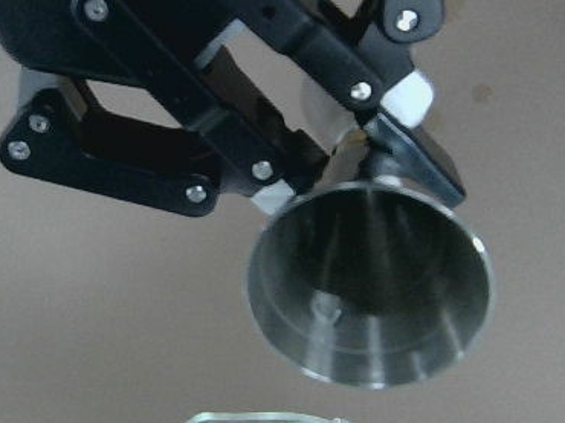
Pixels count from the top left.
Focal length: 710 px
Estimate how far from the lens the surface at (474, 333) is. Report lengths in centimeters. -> About 14.2 centimeters
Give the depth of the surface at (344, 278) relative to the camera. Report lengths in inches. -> About 6.6 inches
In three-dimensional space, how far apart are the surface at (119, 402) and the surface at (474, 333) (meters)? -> About 0.363 meters
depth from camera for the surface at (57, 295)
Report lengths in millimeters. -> About 448 millimeters
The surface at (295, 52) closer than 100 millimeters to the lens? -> No
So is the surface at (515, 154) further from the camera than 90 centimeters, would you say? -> No
